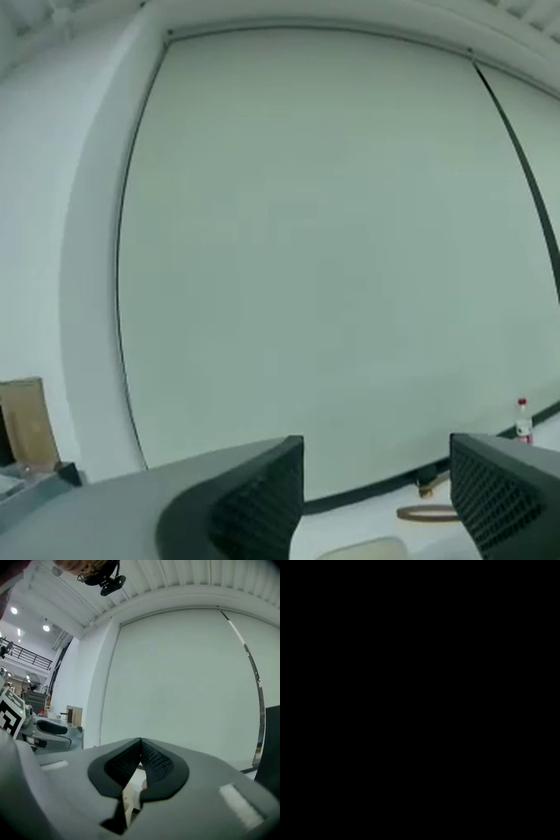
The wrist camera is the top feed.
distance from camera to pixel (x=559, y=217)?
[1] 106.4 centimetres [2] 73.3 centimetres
2

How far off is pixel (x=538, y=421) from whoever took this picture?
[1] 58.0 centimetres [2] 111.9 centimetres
1

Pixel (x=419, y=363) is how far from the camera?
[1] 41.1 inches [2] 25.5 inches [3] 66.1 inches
2

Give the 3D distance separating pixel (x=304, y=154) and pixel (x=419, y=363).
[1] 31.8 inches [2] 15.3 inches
1

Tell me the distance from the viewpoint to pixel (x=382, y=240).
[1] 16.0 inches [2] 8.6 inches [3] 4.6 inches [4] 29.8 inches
4

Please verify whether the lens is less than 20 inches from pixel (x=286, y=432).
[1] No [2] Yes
1

